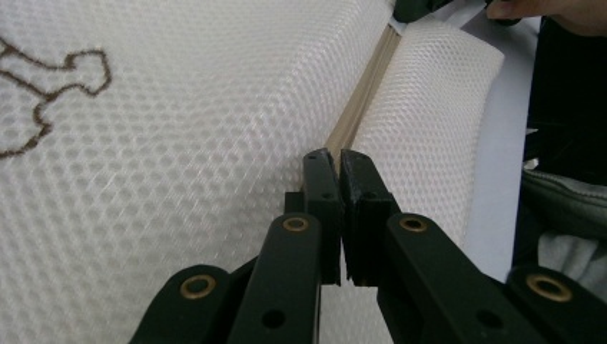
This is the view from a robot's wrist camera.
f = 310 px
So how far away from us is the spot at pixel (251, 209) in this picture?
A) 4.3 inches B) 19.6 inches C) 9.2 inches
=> A) 4.3 inches
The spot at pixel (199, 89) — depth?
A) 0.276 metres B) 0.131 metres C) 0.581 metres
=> B) 0.131 metres
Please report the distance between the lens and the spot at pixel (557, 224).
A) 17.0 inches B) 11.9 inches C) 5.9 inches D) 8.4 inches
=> B) 11.9 inches
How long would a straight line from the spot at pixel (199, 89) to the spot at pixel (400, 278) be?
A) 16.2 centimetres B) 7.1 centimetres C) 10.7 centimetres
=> C) 10.7 centimetres
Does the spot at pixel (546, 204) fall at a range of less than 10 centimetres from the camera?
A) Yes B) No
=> B) No
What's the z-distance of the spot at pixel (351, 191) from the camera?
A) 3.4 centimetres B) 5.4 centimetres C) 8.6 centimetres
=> C) 8.6 centimetres
